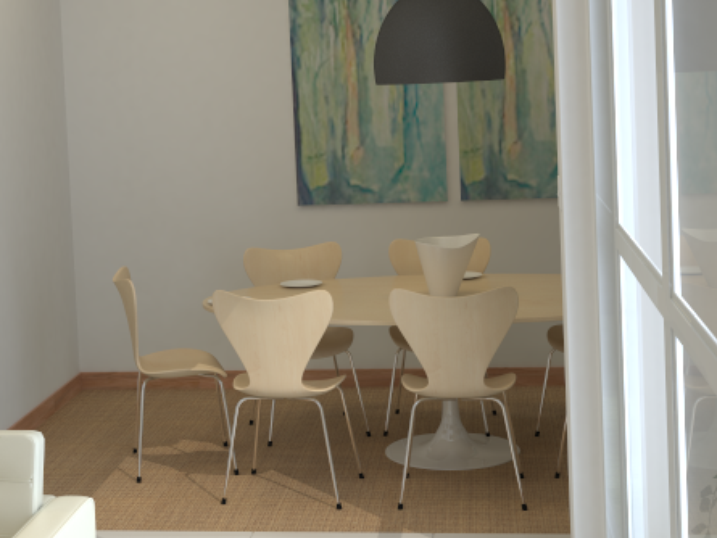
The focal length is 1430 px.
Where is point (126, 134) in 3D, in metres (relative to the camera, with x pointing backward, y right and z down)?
(-8.00, -1.32, -0.76)

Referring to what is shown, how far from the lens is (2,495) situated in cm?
353

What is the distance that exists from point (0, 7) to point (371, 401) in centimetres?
284

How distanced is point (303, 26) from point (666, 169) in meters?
4.85

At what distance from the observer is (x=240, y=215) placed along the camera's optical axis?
8.01 m

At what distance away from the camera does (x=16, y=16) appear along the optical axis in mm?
7167

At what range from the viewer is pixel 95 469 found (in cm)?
660

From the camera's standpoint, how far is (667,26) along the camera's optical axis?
123 inches

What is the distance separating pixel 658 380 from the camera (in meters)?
3.64

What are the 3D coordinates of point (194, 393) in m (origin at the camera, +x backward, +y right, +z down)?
(-8.05, -0.93, 0.70)

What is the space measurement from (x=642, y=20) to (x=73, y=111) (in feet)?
16.3

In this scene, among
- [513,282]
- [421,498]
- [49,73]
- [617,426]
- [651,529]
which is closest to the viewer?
[651,529]

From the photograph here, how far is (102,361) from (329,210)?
1.59 meters

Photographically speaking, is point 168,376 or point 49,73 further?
point 49,73

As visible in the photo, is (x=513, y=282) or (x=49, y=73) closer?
(x=513, y=282)

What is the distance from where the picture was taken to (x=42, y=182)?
7568 mm

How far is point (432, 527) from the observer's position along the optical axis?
18.6 feet

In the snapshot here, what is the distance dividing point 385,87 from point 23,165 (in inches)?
79.5

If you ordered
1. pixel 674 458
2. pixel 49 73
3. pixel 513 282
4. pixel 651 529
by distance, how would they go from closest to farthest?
1. pixel 674 458
2. pixel 651 529
3. pixel 513 282
4. pixel 49 73

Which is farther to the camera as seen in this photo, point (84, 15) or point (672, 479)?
point (84, 15)

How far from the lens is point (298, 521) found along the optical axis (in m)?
5.80

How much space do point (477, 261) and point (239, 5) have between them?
1981mm

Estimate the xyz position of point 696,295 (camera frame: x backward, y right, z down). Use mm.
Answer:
(-2883, 663, 49)
